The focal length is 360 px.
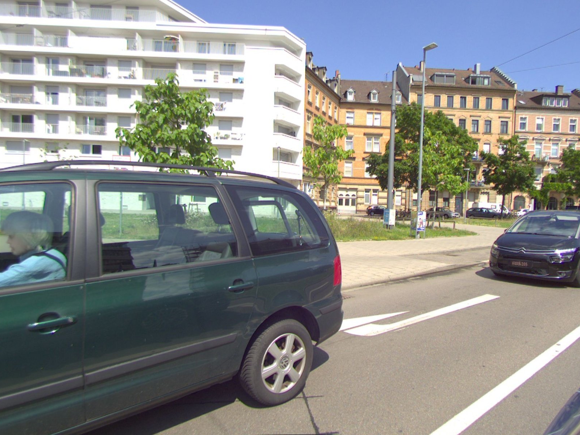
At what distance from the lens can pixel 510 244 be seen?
7933 millimetres

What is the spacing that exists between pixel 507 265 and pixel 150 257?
25.0 ft

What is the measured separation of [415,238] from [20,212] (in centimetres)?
1586

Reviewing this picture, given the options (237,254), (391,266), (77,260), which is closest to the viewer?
(77,260)

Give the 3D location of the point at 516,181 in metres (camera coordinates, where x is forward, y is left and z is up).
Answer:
(37.02, -23.78, 3.66)

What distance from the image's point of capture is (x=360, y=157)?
52.2m

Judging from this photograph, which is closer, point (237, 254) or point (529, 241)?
point (237, 254)

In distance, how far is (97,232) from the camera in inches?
79.0

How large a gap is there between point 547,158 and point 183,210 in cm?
6275

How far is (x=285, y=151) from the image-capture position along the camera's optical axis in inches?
1566

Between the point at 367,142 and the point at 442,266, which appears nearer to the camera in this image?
the point at 442,266

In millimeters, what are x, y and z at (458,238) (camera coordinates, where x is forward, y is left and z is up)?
(17248, -8181, -977)

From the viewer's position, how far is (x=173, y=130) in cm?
1261

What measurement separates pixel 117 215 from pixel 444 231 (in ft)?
67.1

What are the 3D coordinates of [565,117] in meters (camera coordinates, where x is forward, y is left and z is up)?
(52.48, -41.19, 14.30)

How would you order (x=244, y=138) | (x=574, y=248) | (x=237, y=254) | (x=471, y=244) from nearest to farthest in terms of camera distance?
(x=237, y=254) → (x=574, y=248) → (x=471, y=244) → (x=244, y=138)

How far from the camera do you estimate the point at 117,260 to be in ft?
11.0

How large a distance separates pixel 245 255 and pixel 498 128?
58962mm

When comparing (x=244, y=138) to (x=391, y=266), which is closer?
(x=391, y=266)

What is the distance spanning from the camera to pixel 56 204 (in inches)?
122

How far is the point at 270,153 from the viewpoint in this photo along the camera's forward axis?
37084 mm

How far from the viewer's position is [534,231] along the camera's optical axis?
8.18 metres

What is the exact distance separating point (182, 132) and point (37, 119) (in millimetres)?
33112
